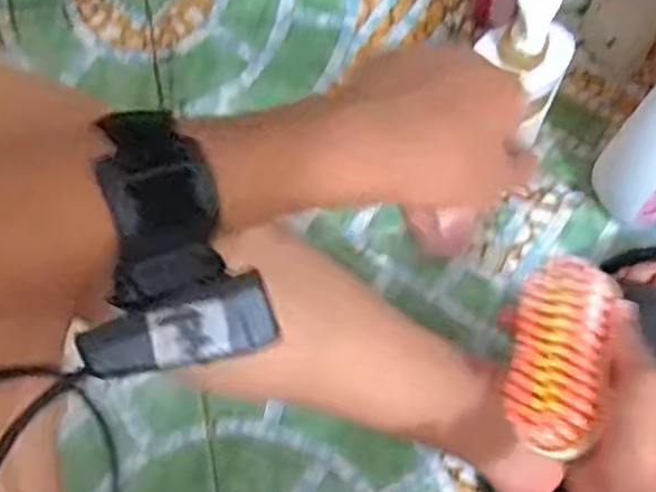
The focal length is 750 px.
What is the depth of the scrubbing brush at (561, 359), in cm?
44.4
